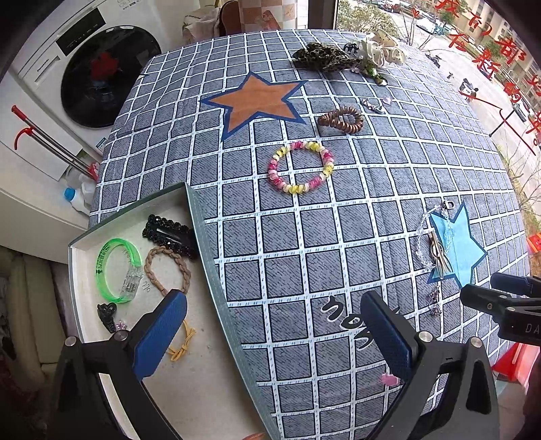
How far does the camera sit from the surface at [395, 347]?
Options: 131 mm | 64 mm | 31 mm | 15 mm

64 mm

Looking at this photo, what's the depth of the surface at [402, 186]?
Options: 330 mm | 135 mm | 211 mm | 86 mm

211 mm

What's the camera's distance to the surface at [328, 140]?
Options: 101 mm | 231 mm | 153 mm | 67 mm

231 mm

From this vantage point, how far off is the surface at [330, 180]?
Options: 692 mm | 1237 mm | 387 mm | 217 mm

217 mm

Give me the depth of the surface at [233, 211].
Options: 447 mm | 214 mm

214 mm

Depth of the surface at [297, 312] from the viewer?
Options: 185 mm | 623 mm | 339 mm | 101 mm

185 mm

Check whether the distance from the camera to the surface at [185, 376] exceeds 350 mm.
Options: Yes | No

No

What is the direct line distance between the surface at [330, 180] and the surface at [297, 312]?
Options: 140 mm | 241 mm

140 mm

